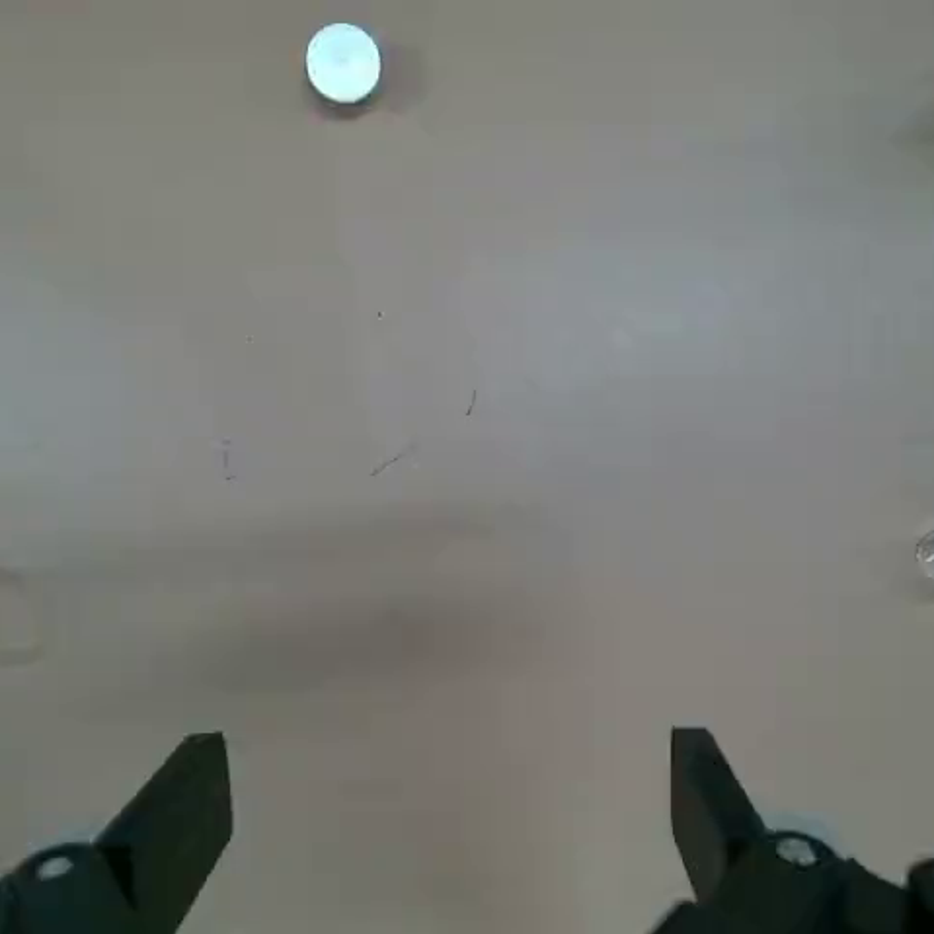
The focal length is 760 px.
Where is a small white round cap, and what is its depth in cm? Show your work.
Position in the image: (342, 57)
Endpoints: (307, 63), (379, 63)
Span in the image = 379 - 307 = 72 px
Actual span ~ 5.1 cm
Depth = focal length * actual span / span in the image = 760 * 5.1 / 72 = 53.8 cm
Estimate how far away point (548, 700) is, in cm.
60.8
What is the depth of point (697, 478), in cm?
58.9
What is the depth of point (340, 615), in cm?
60.5
